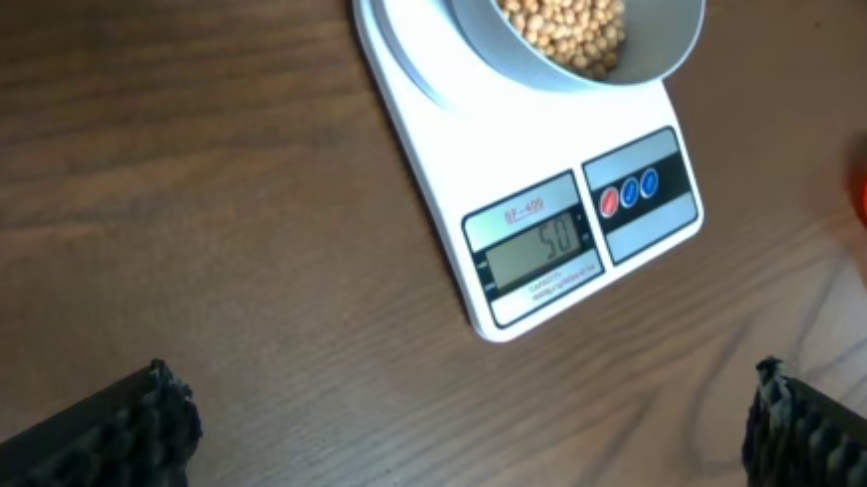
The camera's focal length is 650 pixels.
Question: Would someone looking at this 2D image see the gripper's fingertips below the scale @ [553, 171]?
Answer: Yes

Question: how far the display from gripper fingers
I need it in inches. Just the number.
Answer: 9

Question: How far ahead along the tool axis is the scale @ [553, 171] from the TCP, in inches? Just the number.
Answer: 9

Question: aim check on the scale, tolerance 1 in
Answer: No

